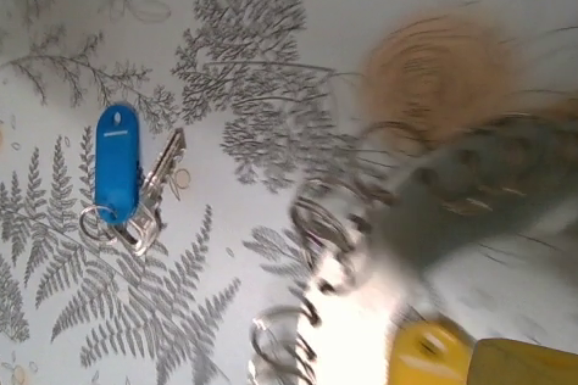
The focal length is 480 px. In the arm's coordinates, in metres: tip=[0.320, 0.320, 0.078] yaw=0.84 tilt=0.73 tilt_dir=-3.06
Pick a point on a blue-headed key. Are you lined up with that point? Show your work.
Blue-headed key: pixel (117, 156)
Where the gripper would land if it went straight down: (343, 304)
Gap right in the picture ≈ -0.091 m
Gap up in the picture ≈ 0.050 m
Picture right, in the arm's axes = (cos(yaw), sin(yaw)) = (cos(0.84), sin(0.84)) = (0.667, 0.745)
Picture up, in the arm's axes = (-sin(yaw), cos(yaw)) = (-0.745, 0.667)
Move = gap right × picture right + gap up × picture up = -0.091 × (0.667, 0.745) + 0.050 × (-0.745, 0.667) = (-0.098, -0.034) m
Target = tip + move = (0.320, 0.320) + (-0.098, -0.034) = (0.222, 0.286) m
Length of the move = √((-0.098)² + (-0.034)²) = 0.104 m
Lined up (within 0.02 m)? 0.104 ≥ 0.02, so no
